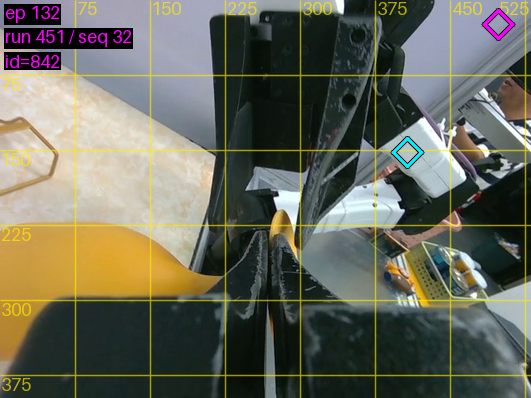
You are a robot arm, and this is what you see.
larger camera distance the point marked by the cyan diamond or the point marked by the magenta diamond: the point marked by the magenta diamond
